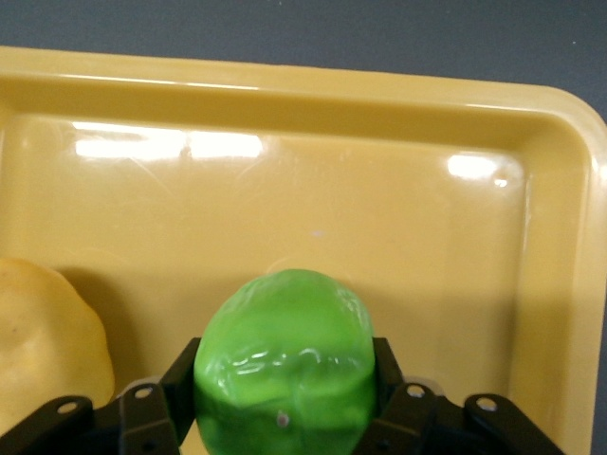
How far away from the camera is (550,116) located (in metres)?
0.16

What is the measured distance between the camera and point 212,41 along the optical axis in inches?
7.65

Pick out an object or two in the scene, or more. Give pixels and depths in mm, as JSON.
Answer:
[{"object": "green apple", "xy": [284, 366], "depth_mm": 117}, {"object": "tray floor", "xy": [332, 190], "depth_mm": 192}]

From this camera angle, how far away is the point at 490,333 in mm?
192

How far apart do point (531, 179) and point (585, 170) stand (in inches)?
0.97

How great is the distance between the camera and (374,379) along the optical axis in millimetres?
127

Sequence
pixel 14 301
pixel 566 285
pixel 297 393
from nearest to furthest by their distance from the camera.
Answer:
pixel 297 393
pixel 14 301
pixel 566 285

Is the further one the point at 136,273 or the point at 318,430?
the point at 136,273

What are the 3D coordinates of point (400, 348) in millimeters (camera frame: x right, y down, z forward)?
(50, 63, 193)

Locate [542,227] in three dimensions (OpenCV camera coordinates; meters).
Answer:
(0.118, -0.001, 0.181)

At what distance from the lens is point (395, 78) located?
16.0 cm

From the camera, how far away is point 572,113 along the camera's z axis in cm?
16.1

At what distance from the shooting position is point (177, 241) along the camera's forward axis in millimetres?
194

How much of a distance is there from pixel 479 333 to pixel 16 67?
25.8 centimetres

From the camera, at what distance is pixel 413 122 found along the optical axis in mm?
175

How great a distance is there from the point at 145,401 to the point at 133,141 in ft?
0.45

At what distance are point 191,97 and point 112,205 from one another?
0.07m

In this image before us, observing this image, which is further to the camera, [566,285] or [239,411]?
[566,285]
